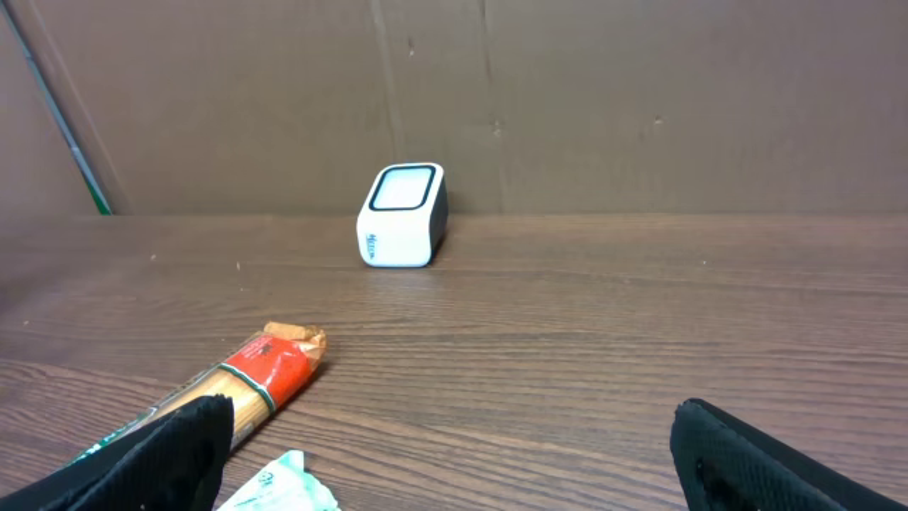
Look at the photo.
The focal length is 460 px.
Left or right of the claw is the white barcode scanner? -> left
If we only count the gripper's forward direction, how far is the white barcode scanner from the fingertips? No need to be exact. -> approximately 415 millimetres
